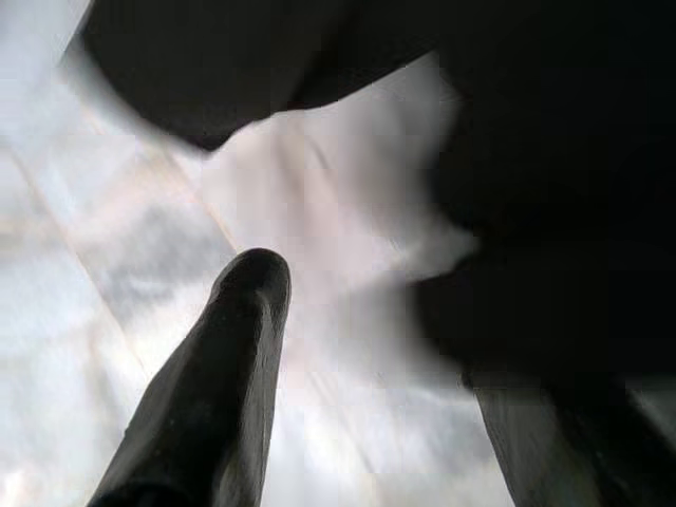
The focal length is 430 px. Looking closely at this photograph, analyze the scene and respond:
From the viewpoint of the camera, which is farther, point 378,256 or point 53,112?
point 53,112

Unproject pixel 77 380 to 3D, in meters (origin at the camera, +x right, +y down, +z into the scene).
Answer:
(-0.490, 0.228, 0.784)

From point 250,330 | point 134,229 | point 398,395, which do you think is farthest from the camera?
point 134,229

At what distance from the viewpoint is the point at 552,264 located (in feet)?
0.29

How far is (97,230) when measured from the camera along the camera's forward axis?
786 millimetres

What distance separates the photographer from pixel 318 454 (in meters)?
0.67

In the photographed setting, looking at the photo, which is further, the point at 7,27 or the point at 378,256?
the point at 7,27

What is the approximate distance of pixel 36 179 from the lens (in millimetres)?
828

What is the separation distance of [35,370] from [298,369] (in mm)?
530

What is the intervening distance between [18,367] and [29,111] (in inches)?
19.74

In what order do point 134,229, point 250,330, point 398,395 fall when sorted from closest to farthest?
point 250,330
point 398,395
point 134,229

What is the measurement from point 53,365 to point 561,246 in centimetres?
94.2

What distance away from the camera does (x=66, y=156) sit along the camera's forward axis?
817mm

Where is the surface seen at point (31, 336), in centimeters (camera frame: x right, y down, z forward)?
(-59.4, 15.0, 80.8)

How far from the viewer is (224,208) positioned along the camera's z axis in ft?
2.39

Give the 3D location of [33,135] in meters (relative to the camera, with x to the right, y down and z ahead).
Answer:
(-0.613, -0.241, 0.837)

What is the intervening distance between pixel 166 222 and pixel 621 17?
75.6cm

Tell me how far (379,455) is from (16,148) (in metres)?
0.90

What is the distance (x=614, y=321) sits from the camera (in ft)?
0.25

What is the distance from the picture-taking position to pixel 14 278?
819 millimetres

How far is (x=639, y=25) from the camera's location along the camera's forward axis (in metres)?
0.09

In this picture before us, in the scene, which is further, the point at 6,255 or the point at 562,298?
the point at 6,255

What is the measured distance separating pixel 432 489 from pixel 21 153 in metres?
0.97
